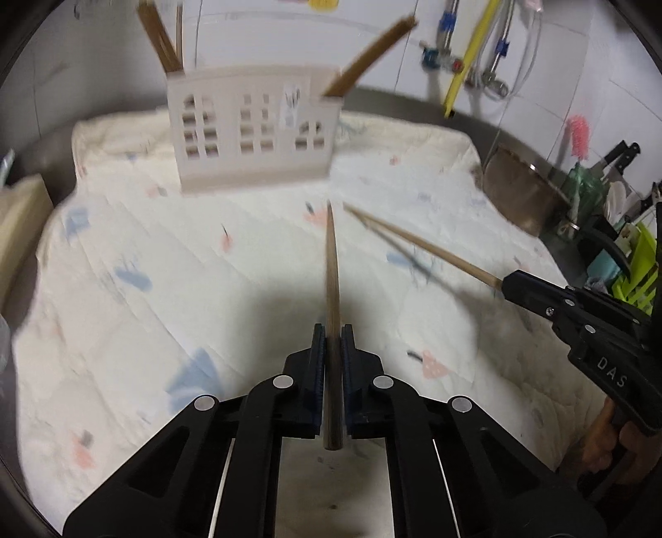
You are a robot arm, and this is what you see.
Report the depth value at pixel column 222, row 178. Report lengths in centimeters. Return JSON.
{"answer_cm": 25.9}
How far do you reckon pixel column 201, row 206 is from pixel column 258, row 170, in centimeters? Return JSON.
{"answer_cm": 7.7}
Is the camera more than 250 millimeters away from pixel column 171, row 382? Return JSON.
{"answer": false}
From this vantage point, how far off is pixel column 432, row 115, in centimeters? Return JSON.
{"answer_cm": 39.7}
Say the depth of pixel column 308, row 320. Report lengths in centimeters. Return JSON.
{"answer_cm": 18.0}
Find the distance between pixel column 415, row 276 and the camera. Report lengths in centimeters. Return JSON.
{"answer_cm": 22.6}
